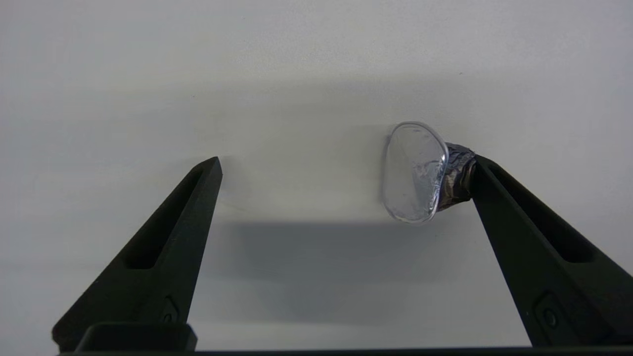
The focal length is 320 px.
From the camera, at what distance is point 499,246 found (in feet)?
0.316

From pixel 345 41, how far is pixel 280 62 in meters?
0.025

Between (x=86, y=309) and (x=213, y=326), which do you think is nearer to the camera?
(x=86, y=309)

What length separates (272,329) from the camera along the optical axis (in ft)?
0.492

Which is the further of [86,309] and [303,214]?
[303,214]

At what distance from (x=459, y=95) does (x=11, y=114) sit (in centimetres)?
18.3

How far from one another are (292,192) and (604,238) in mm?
131

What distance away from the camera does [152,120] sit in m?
0.130

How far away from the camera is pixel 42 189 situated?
140 mm

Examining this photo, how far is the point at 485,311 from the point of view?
14.2cm

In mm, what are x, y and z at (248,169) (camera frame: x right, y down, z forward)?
(-30, -5, 132)

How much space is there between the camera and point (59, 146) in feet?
0.441

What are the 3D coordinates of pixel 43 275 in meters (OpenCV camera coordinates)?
(-0.132, 0.044, 0.150)

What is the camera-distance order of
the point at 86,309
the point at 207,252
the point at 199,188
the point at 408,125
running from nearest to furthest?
the point at 86,309
the point at 199,188
the point at 408,125
the point at 207,252

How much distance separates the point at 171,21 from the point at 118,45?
2.4 centimetres

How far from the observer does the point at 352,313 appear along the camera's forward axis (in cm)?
14.5

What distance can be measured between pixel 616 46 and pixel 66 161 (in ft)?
0.723

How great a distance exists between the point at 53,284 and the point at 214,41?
0.452 feet

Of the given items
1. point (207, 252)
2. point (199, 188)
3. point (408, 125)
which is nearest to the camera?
point (199, 188)

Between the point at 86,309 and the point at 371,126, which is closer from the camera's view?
the point at 86,309

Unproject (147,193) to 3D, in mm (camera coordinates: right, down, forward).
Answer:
(-75, 5, 137)

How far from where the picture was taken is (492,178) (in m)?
0.100

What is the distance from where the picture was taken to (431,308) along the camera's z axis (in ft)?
0.468
